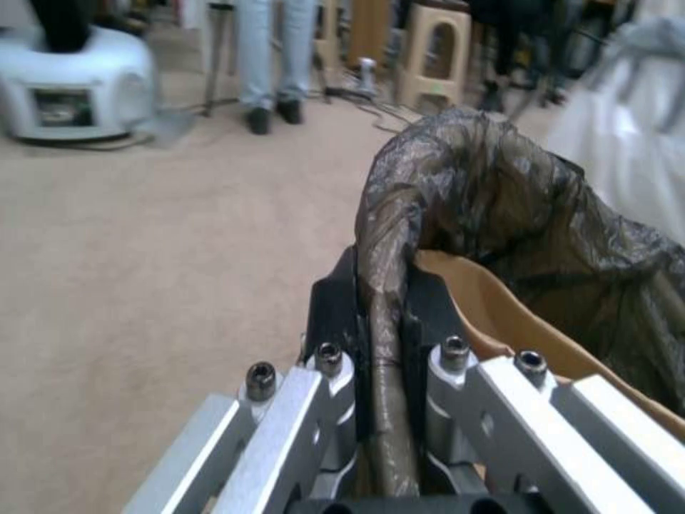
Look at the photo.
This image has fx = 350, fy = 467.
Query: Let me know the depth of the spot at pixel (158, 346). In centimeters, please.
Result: 64
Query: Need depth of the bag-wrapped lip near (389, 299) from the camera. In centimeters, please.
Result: 11
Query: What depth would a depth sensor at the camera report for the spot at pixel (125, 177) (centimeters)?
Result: 104
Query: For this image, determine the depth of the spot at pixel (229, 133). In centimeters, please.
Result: 136
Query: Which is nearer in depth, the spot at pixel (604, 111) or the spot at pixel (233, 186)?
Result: spot at pixel (604, 111)
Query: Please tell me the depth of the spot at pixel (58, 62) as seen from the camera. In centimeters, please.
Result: 105
